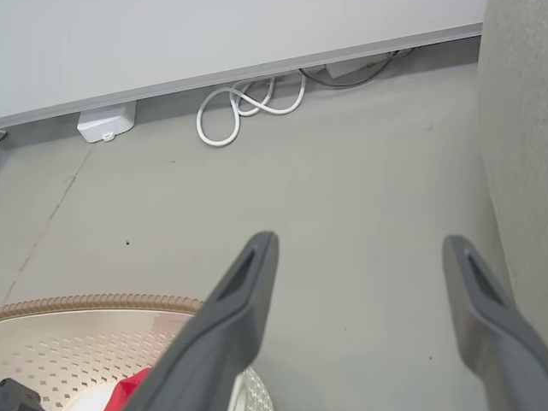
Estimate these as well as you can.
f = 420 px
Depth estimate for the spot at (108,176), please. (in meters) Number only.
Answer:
0.773
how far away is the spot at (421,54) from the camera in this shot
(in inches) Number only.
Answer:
28.4
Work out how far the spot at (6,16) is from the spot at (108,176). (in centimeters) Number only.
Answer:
26.8
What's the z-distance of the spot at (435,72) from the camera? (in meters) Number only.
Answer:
0.681
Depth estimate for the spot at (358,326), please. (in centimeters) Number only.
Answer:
44.2
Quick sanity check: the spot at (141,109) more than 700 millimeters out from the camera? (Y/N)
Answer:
Y
